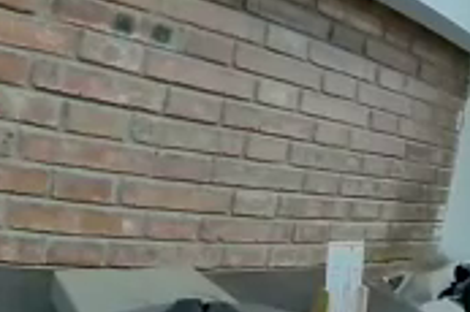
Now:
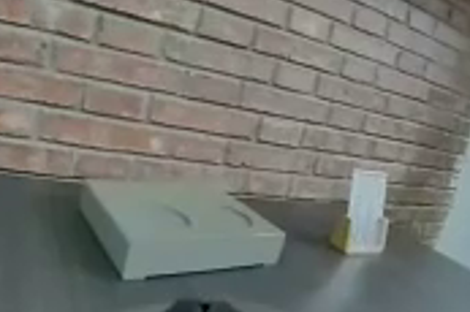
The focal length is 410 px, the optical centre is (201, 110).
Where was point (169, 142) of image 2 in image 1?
[142, 223]
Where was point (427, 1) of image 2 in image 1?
[395, 58]
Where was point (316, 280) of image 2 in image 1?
out of view
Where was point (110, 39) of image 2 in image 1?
[76, 125]
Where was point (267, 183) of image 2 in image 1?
[245, 255]
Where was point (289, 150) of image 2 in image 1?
[265, 221]
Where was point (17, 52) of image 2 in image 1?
out of view
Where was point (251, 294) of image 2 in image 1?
out of view
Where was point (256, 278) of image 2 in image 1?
out of view
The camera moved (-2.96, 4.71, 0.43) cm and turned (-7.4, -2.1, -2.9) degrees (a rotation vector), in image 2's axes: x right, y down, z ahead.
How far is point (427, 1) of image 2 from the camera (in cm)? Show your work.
Same point in image 1: (395, 58)
Lens distortion: too large to triangulate
Depth ≈ 97.2 cm
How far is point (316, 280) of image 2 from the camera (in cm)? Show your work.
Same point in image 1: out of view, so can't triangulate
Depth ≈ 53.4 cm
